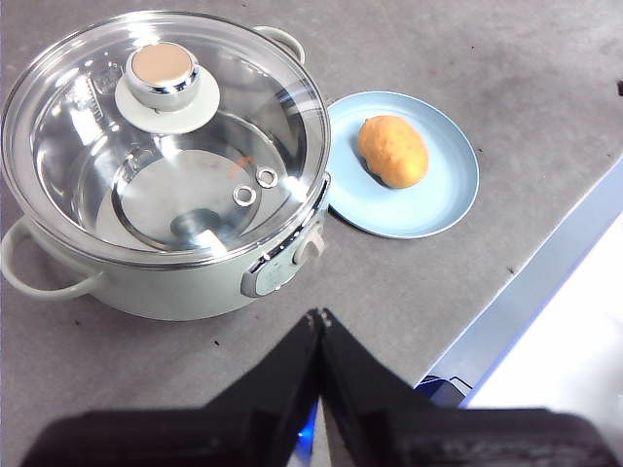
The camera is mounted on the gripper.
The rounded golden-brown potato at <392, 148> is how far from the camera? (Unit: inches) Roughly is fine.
About 19 in
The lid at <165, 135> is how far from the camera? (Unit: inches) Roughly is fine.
About 12 in
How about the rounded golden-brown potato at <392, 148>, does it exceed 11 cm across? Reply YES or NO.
NO
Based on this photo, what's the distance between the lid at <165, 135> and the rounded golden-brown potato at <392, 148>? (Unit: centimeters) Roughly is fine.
About 25 cm
